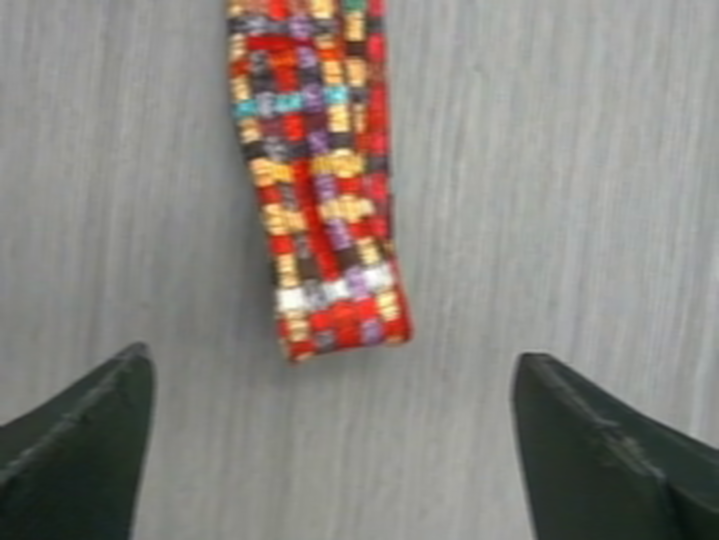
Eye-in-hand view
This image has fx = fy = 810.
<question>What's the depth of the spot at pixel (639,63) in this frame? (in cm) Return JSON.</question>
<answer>{"result_cm": 26.1}</answer>
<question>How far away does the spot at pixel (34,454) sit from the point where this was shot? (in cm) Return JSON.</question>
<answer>{"result_cm": 9.5}</answer>
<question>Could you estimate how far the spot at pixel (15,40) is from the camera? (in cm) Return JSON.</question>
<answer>{"result_cm": 25.1}</answer>
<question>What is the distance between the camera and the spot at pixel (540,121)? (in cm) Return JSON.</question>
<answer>{"result_cm": 26.0}</answer>
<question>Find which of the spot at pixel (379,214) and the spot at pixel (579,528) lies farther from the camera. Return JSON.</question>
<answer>{"result": "spot at pixel (379,214)"}</answer>
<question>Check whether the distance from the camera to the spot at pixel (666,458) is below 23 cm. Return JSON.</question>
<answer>{"result": true}</answer>
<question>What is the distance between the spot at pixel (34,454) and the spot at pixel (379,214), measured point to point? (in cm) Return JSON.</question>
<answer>{"result_cm": 16.1}</answer>
